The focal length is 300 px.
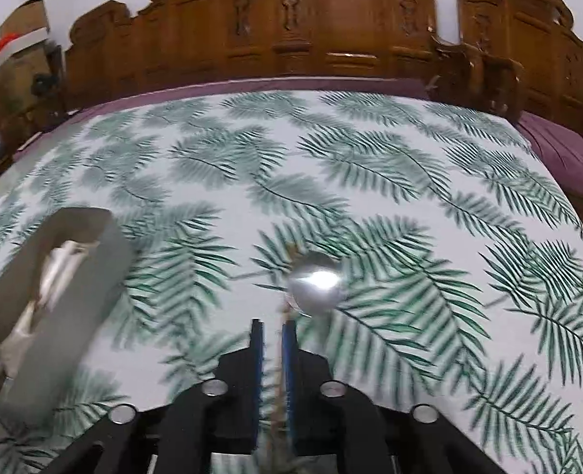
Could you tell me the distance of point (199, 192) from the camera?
0.337 m

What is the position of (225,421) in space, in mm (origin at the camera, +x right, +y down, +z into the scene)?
(-17, 47, 65)

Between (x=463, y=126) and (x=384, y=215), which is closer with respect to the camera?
(x=384, y=215)

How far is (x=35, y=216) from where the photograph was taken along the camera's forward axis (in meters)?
0.358

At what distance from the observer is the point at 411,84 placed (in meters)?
0.983

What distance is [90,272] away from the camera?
0.199 metres

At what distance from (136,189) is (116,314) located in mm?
202

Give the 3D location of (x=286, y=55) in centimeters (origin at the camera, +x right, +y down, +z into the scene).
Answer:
(-0.8, -77.1, 109.7)

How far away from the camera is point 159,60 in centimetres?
121.7

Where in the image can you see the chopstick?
(287, 313)

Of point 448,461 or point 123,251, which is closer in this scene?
point 448,461

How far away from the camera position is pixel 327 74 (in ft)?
3.603

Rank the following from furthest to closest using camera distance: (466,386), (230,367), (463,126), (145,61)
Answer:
(145,61)
(463,126)
(466,386)
(230,367)

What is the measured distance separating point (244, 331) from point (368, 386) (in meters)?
0.094

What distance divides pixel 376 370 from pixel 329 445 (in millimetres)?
127

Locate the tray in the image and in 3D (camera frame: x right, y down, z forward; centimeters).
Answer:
[99,240], at (-15.6, 0.1, 20.8)

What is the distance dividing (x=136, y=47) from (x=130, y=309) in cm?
160.3

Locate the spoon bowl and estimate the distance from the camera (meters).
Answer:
(314, 284), 0.210 meters

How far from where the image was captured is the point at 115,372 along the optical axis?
179mm

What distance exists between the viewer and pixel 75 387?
0.546 ft
